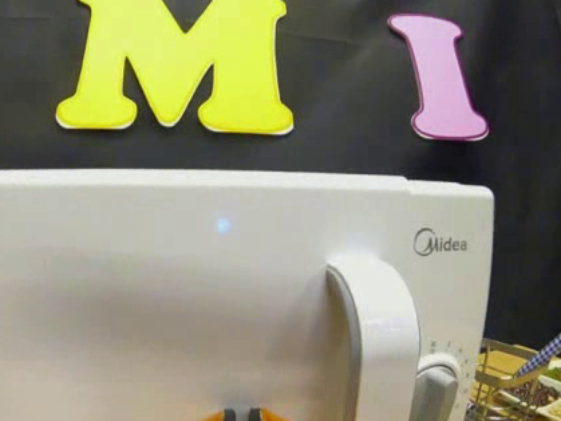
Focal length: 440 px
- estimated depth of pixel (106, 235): 13.4 centimeters
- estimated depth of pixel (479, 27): 74.4 centimeters
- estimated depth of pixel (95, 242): 13.2 centimeters
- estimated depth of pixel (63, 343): 12.8 centimeters
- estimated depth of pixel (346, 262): 15.6 centimeters
